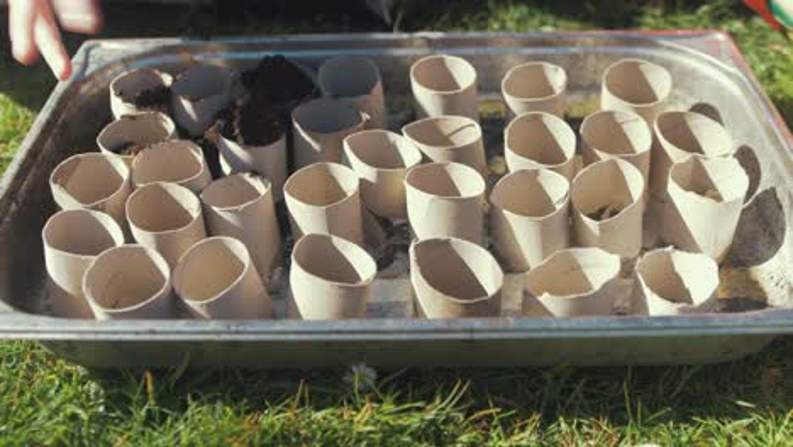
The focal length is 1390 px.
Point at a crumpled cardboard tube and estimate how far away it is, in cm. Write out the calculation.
Location: (75, 256)
Edges: (60, 315), (87, 210)
Size in the image = √((87 - 60)² + (315 - 210)²) = 108 px
True size ≈ 6.3 cm
Depth = focal length · true size / size in the image = 1390 · 6.3 / 108 = 81.1 cm
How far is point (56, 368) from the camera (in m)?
0.810
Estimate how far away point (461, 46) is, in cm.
95.4
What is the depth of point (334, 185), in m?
0.854
